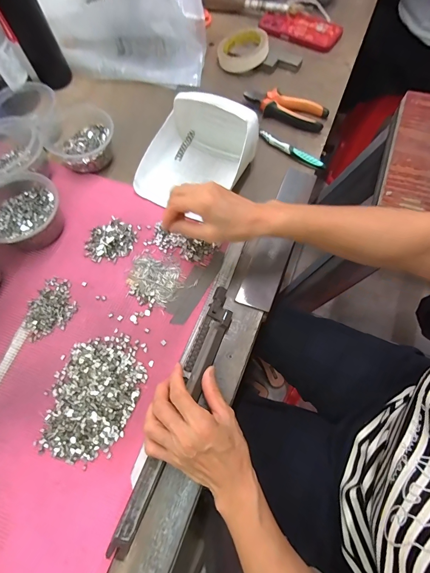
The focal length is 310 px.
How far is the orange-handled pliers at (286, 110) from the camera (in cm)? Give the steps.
Opposite edges: (244, 92), (325, 120)
True size across the line of sight ≈ 15.4 cm
Size in pixels = sqrt((325 - 244)^2 + (120 - 92)^2) = 86 px
Distance = focal length * true size / size in pixels = 310 * 15.4 / 86 = 55.5 cm
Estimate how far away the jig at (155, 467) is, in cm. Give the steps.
Opposite edges: (226, 296), (117, 559)
True size across the line of sight ≈ 34.1 cm
Size in pixels = sqrt((226 - 117)^2 + (559 - 296)^2) = 285 px
Distance = focal length * true size / size in pixels = 310 * 34.1 / 285 = 37.1 cm
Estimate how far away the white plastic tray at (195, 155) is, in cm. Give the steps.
Opposite edges: (224, 97), (164, 207)
True size across the line of sight ≈ 19.5 cm
Size in pixels = sqrt((224 - 164)^2 + (207 - 97)^2) = 125 px
Distance = focal length * true size / size in pixels = 310 * 19.5 / 125 = 48.4 cm
